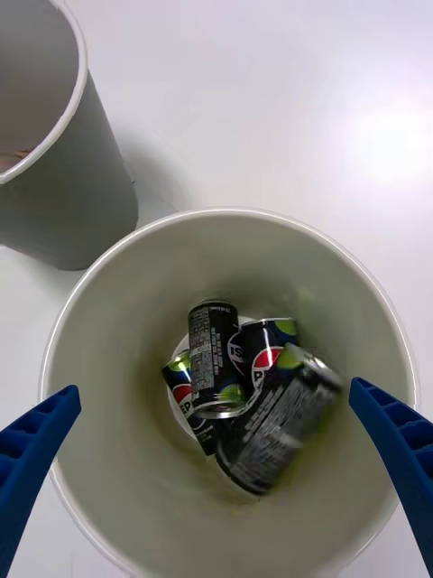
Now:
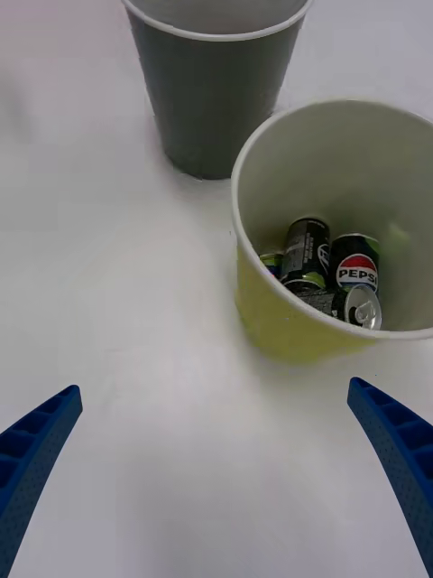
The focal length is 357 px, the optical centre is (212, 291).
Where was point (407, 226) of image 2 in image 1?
[311, 306]
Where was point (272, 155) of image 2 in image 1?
[111, 311]
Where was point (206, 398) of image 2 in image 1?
hidden
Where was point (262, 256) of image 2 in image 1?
[176, 357]
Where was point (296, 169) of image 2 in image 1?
[157, 291]
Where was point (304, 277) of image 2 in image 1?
[219, 398]
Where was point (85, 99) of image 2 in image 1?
out of view
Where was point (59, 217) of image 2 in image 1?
out of view
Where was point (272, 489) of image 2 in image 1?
out of view
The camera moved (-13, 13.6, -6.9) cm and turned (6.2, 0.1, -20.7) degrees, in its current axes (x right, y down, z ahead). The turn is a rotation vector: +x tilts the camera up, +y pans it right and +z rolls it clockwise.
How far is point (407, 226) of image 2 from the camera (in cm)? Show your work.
Match in image 1: (311, 306)
Lens distortion: small
With the camera's turn undone = (311, 306) rotated by (-6.2, -0.1, 20.7) degrees = (293, 379)
Disparity in y = 379 - 226 = 153 px
Pixels from centre = 379 - 291 = 88 px
Depth = (focal length × move down - pixels from centre × move ahead) / disparity = (357 × 13.6 - 88 × (-6.9)) / 153 = (4855.2 - (-607.2)) / 153 = 5462.4 / 153 = 35.7 cm
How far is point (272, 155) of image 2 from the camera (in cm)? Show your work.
Match in image 1: (111, 311)
Lens distortion: small
With the camera's turn undone = (111, 311) rotated by (-6.2, -0.1, 20.7) degrees = (102, 312)
Disparity in x = 102 - 272 = -170 px
Pixels from centre = 102 - 212 = -110 px
Depth = (focal length × move right - pixels from centre × move ahead) / disparity = (357 × (-13) - (-110) × (-6.9)) / (-170) = (-4641 - 759) / (-170) = -5400 / (-170) = 31.8 cm
